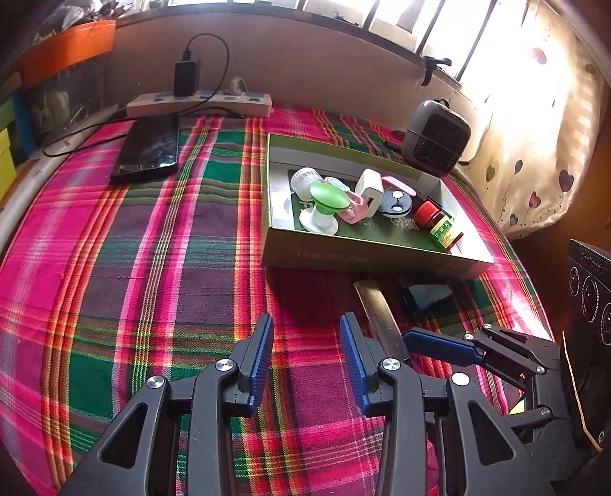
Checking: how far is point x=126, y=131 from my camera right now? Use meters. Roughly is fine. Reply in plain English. From where the picture was taken, point x=126, y=131 is about 0.23 meters away.
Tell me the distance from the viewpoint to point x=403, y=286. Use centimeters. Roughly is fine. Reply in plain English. The estimated depth of point x=403, y=286 from the camera is 18 centimeters.
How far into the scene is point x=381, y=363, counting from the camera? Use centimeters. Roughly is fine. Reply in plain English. The camera is separated from point x=381, y=363 by 8 centimeters.
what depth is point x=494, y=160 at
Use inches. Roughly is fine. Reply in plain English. Relative to the camera, point x=494, y=160 sits at a depth of 18 inches.
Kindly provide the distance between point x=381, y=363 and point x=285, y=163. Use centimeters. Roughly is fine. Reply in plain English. The actual distance between point x=381, y=363 and point x=285, y=163 is close to 23 centimeters.
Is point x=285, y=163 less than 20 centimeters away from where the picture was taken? no
